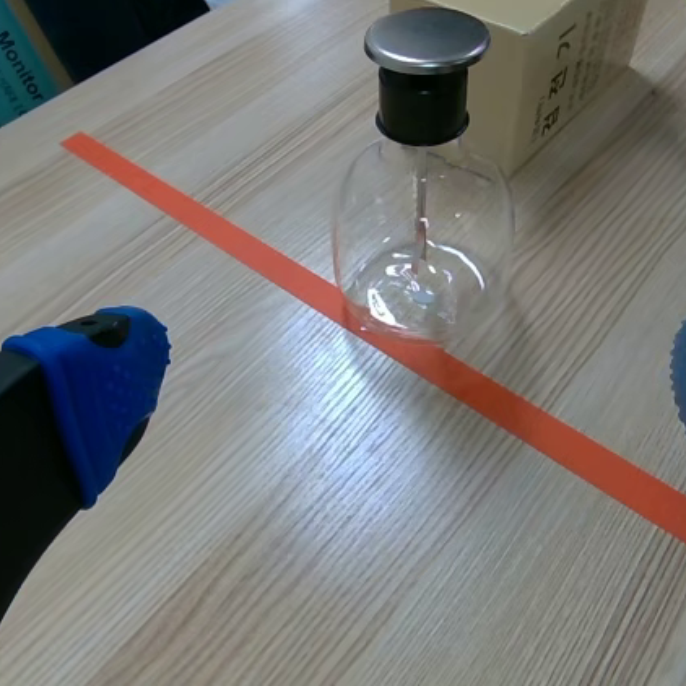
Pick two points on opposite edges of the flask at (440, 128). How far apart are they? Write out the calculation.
Real size ≈ 15.9 cm
Opposite edges: (403, 337), (461, 14)
Size in the image = √((461 − 403)² + (337 − 14)²) = 328 px
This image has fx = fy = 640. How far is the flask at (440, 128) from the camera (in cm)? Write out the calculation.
Depth = focal length × real size ÷ size in the image = 640 × 15.9 ÷ 328 = 31.0 cm
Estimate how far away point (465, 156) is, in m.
0.29
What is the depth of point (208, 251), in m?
0.40
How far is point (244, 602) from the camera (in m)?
0.27
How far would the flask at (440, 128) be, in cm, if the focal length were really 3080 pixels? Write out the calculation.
Depth = focal length × real size ÷ size in the image = 3080 × 15.9 ÷ 328 = 149.3 cm
